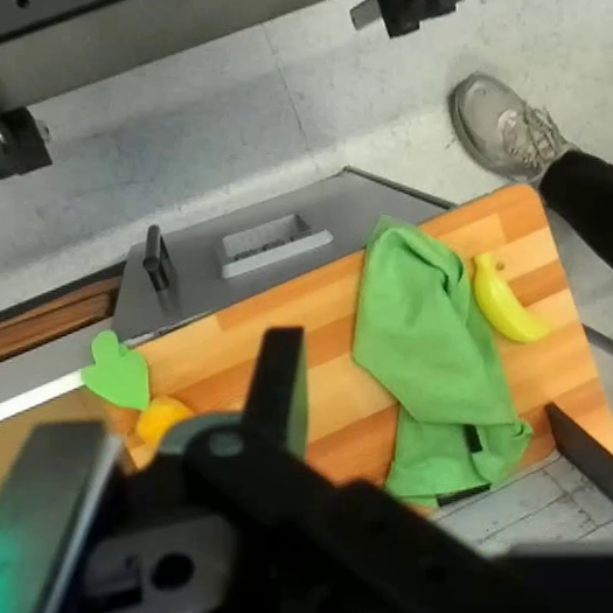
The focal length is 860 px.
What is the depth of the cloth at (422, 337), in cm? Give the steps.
Physical size ≈ 25.1 cm
Opposite edges: (386, 217), (469, 492)
Size in pixels = √((469 − 386)² + (492 − 217)²) = 287 px
Distance = focal length × physical size / size in pixels = 860 × 25.1 / 287 = 75.2 cm
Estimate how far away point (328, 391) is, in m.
0.720
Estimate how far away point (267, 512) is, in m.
0.096
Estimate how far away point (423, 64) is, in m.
1.292
